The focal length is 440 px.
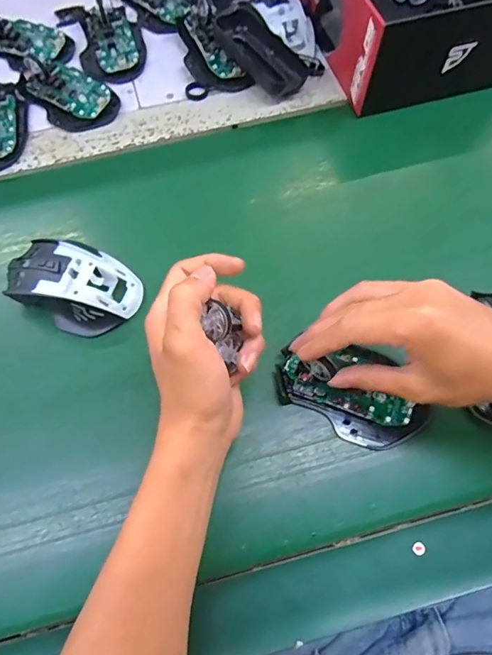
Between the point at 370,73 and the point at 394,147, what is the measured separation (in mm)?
81

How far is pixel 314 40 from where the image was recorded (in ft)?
1.71

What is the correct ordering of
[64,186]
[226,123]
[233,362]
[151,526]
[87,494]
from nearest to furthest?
1. [151,526]
2. [233,362]
3. [87,494]
4. [64,186]
5. [226,123]

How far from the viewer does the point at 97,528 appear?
301 millimetres

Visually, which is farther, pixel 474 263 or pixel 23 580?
pixel 474 263

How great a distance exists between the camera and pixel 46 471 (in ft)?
1.05

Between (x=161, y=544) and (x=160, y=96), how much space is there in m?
0.45

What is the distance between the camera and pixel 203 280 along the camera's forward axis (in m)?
0.26

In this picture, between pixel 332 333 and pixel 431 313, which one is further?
pixel 332 333

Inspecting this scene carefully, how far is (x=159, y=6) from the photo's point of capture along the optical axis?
54.5 centimetres

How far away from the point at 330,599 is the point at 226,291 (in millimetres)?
220

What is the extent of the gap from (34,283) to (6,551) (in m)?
0.20

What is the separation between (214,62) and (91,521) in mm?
473

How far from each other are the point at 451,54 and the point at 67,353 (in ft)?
1.48

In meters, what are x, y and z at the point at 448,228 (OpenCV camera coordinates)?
(0.206, -0.099, 0.473)

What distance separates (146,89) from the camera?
1.643 feet

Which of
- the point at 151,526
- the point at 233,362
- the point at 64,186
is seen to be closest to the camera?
the point at 151,526

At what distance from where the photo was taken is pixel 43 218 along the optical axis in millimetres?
414

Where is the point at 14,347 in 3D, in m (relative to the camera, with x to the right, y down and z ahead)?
(-0.195, 0.017, 0.360)

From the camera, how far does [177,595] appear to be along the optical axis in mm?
246

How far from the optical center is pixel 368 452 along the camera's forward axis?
32.8 cm

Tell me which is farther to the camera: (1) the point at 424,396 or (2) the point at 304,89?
(2) the point at 304,89

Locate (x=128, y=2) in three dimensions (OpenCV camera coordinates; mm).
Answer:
(-143, -390, 552)
